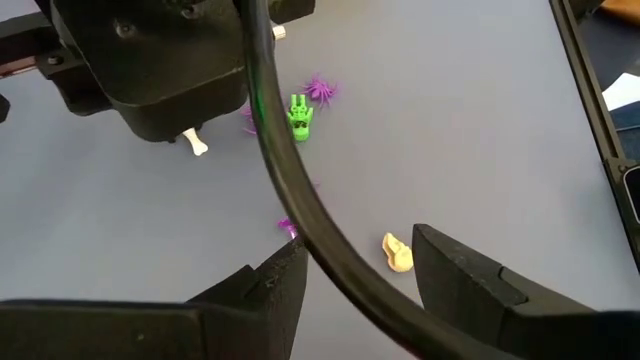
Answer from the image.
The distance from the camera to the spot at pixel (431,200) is 0.22 m.
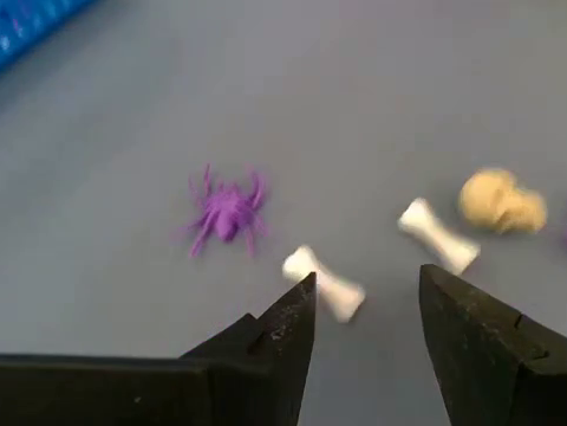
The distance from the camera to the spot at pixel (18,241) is 0.13 m.
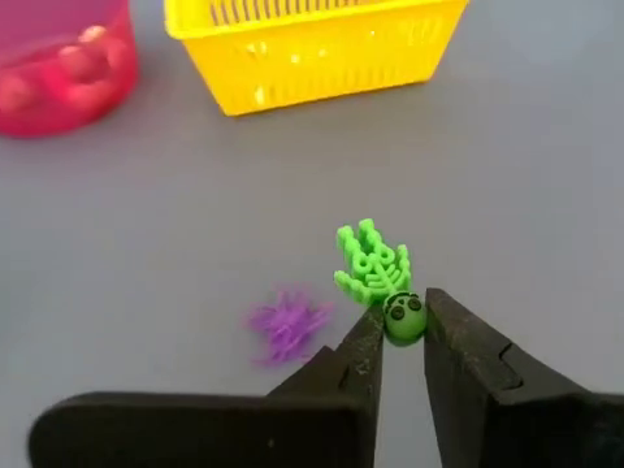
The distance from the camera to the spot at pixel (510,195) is 0.20 m.
